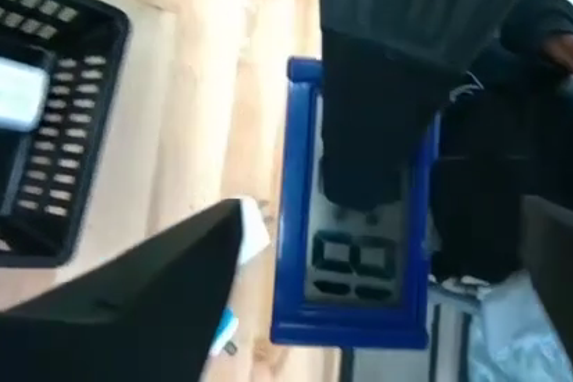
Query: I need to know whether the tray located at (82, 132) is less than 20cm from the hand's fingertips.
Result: Yes
